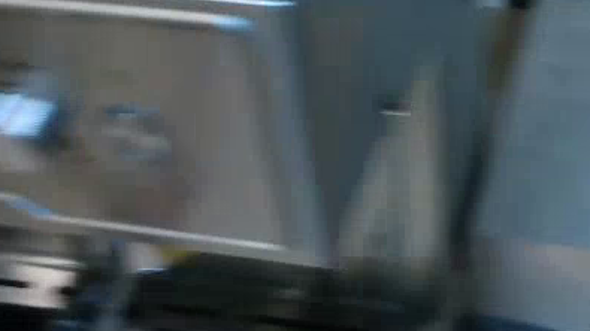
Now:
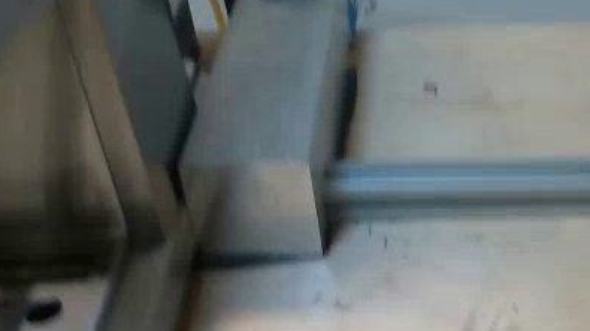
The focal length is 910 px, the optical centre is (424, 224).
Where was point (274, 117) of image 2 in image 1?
[573, 180]
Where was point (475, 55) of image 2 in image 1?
out of view
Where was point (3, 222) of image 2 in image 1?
[277, 269]
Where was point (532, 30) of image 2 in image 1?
out of view
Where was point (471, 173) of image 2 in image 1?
out of view
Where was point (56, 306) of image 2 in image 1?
out of view
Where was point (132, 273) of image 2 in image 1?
out of view
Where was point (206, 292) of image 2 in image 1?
out of view
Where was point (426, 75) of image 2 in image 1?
out of view
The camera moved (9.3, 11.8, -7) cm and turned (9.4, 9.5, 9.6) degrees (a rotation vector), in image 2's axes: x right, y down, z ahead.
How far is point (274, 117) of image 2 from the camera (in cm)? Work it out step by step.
Match in image 1: (573, 180)
Lens distortion: small
Without the rotation = (573, 180) rotated by (-9.4, -9.5, -9.6) degrees = (425, 318)
Shift in y = 318 - 117 = 201 px
Pixels from centre = 318 - 224 = 94 px
Depth = (focal length * move down - pixels from centre * move ahead) / shift = (910 * 11.8 - 94 * (-7)) / 201 = (10738 - (-658)) / 201 = 11396 / 201 = 56.7 cm
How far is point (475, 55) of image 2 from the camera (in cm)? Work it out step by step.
Match in image 1: out of view, so can't triangulate
Estimated depth ≈ 76.3 cm
